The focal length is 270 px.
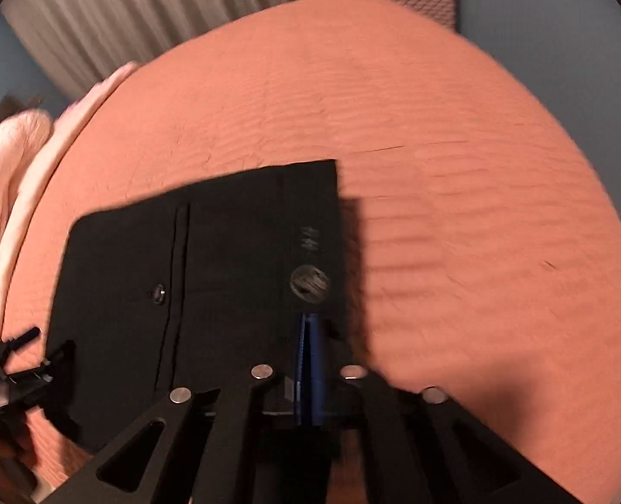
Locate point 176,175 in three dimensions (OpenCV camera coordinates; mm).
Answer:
(-147, -85, 256)

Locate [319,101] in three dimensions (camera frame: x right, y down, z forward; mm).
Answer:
(10, -172, 268)

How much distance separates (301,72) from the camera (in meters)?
0.314

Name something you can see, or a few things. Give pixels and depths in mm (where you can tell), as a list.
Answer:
- large button (309, 284)
- pants (224, 282): 153 mm

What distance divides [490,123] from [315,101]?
19.4cm

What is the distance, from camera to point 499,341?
119mm

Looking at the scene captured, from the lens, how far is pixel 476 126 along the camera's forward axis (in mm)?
200

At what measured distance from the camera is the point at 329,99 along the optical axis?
26.6 centimetres

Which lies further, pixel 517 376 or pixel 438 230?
pixel 438 230

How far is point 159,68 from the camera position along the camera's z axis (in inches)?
23.76

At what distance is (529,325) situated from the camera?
116 mm

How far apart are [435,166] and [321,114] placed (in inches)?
5.28

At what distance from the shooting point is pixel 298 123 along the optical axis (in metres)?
0.254

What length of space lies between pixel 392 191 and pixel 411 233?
0.124 ft

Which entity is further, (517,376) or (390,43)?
(390,43)

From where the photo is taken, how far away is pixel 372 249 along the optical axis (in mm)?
167

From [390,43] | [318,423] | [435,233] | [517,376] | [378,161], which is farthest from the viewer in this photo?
[390,43]

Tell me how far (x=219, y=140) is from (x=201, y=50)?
1.844ft
